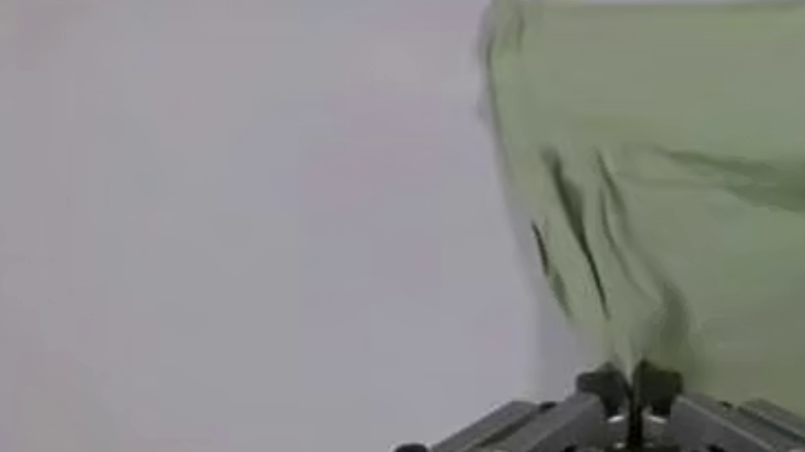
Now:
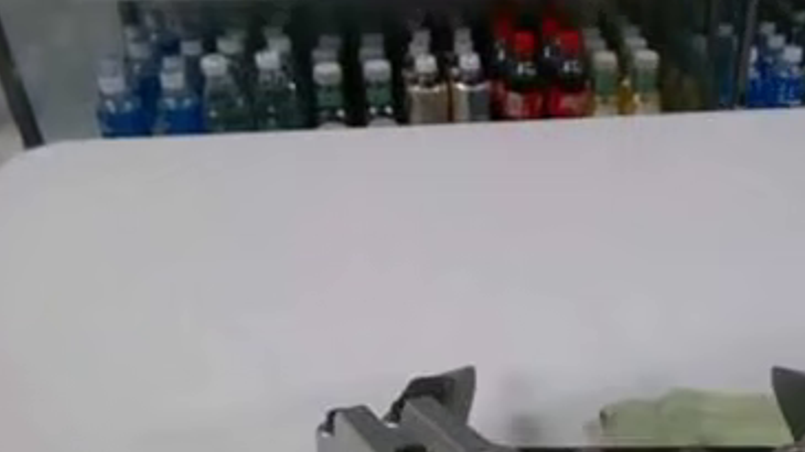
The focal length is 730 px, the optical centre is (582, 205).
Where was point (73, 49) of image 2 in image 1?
out of view
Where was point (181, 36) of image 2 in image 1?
out of view
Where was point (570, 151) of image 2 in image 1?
out of view
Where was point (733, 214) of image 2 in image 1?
out of view
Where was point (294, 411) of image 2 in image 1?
[307, 31]
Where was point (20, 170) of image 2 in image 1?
out of view
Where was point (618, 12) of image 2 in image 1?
out of view
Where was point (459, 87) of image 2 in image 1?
out of view
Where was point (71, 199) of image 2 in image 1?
out of view
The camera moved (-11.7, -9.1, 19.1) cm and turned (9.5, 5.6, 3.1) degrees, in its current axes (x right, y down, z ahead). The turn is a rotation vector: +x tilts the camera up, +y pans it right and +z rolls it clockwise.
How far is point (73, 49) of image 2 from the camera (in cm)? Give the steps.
Same point in image 1: out of view, so can't triangulate
Estimated depth ≈ 103.9 cm
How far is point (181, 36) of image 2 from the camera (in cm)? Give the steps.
Same point in image 1: out of view, so can't triangulate
Estimated depth ≈ 117.8 cm
